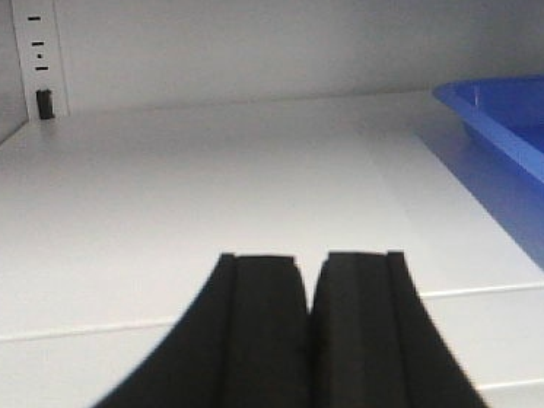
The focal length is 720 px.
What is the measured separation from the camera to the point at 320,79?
59.7cm

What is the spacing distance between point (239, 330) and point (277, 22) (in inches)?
20.09

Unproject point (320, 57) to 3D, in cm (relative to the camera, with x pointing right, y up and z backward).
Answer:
(4.0, 12.2, -59.0)

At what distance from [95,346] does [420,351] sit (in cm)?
17.9

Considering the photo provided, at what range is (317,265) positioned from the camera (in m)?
0.29

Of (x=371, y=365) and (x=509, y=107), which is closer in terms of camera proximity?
(x=371, y=365)

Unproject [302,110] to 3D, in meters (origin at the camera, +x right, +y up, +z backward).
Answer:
(0.024, 0.073, -0.554)

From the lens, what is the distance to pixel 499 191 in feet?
1.18

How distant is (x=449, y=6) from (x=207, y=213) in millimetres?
333

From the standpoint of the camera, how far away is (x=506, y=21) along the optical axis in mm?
589

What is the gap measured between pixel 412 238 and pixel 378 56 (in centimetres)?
31.4

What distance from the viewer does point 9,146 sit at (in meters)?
0.51

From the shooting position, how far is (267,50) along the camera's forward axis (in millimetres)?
585

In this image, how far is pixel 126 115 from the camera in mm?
568

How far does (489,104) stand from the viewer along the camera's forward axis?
0.46 m

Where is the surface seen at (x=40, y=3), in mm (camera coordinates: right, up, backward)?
(-180, 156, -558)

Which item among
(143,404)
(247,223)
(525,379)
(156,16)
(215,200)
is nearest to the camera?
(143,404)

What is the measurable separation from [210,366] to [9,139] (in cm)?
48.3

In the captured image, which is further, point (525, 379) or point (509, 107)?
point (509, 107)

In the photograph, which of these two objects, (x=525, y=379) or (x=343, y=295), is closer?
(x=343, y=295)

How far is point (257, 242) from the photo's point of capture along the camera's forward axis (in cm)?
32.2

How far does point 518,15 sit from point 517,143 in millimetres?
304

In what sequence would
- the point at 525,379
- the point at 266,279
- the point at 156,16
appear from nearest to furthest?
the point at 266,279 < the point at 525,379 < the point at 156,16
